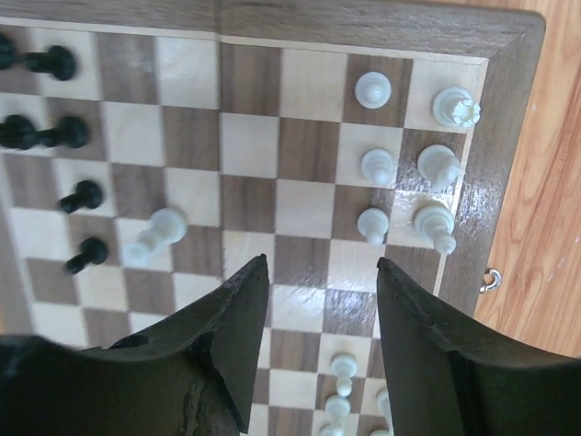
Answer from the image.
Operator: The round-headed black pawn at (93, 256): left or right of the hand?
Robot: Left
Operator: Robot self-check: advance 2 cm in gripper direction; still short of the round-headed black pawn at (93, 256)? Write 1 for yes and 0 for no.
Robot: 1
